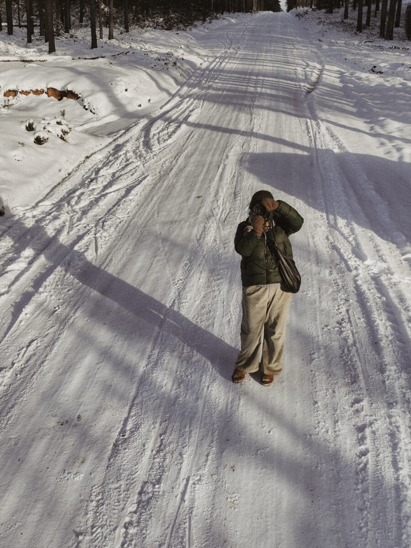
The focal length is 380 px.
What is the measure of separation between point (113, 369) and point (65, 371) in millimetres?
479

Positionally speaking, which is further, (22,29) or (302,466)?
(22,29)

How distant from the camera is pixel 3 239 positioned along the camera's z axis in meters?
5.84

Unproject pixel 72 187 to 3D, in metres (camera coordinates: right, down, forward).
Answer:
(-2.65, -1.72, 7.49)

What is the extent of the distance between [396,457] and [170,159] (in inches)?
292

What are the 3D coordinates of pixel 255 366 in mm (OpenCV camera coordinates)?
(466, 866, 3547)

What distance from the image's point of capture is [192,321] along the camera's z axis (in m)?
4.34

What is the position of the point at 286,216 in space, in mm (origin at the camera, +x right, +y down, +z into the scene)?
(663, -471, 3100)

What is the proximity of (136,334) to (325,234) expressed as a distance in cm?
332

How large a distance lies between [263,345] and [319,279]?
5.62ft

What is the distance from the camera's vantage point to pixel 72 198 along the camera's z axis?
7.01m

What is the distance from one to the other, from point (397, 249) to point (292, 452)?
357 cm

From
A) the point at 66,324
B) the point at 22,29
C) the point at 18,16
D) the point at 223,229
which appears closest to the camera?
the point at 66,324

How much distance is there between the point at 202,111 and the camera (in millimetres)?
12047

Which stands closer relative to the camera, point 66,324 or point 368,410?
point 368,410

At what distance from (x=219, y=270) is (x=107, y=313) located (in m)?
1.59

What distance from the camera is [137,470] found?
9.52 ft

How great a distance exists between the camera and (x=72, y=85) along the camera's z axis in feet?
41.5

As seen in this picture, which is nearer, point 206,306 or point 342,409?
point 342,409

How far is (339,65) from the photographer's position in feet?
62.6

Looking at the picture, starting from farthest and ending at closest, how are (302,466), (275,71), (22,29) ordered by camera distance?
(22,29) → (275,71) → (302,466)

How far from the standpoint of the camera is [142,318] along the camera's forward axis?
444 centimetres

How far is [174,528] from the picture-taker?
2.56m
